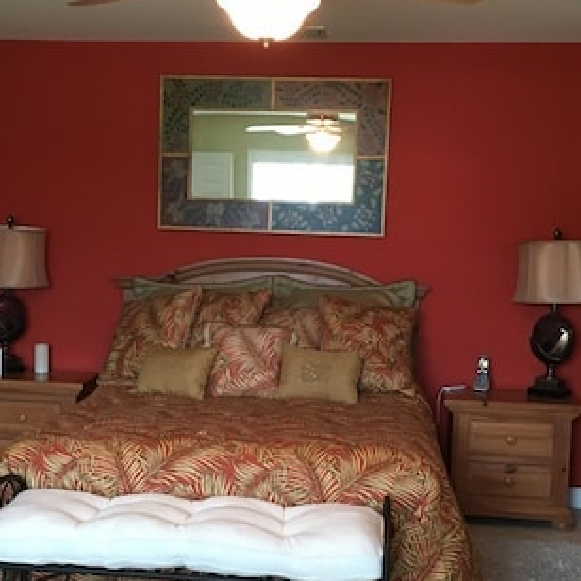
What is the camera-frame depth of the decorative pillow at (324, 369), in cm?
418.8
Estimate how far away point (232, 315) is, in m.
4.602
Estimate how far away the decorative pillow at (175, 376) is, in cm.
423.8
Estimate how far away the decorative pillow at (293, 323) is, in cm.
454.7
